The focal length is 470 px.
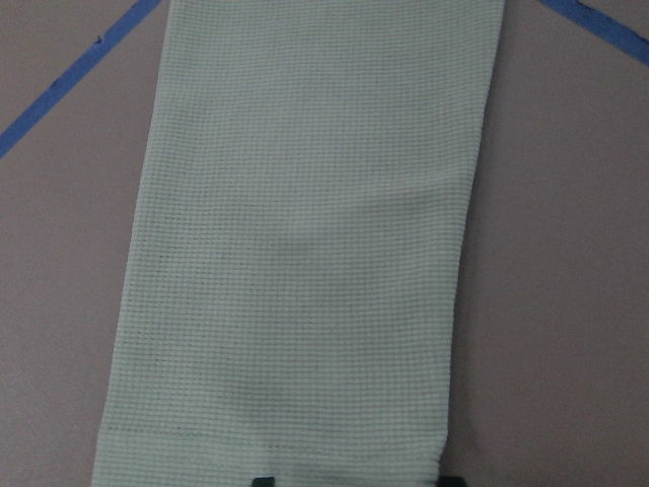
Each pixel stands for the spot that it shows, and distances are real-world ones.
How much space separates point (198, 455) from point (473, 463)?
94mm

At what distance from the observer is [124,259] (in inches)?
7.45

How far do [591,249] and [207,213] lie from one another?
0.468 feet

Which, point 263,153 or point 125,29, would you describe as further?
point 125,29

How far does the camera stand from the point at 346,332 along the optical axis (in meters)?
0.17

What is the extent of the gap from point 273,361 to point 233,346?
0.02m

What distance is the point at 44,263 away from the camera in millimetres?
194

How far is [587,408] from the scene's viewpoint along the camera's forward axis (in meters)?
0.15

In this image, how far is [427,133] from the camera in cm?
18.3

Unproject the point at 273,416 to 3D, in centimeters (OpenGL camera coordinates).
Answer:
(-1.8, -5.9, -16.4)

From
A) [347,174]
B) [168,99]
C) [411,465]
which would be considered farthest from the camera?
[168,99]

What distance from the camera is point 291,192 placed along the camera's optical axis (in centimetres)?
18.5

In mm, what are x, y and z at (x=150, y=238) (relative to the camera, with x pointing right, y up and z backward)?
(-70, 3, -188)

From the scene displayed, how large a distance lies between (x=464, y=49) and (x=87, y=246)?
0.17 metres

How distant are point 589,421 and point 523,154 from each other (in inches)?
3.71

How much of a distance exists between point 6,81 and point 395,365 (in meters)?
0.22

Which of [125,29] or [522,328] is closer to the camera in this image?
[522,328]

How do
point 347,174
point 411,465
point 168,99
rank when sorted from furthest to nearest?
point 168,99, point 347,174, point 411,465

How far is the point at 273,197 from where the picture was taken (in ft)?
0.61

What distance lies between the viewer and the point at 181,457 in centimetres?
16.7

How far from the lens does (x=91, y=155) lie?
0.20 meters

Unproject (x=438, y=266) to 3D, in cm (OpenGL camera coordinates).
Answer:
(4.1, -0.7, -16.8)

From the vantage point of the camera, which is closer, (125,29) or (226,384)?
(226,384)
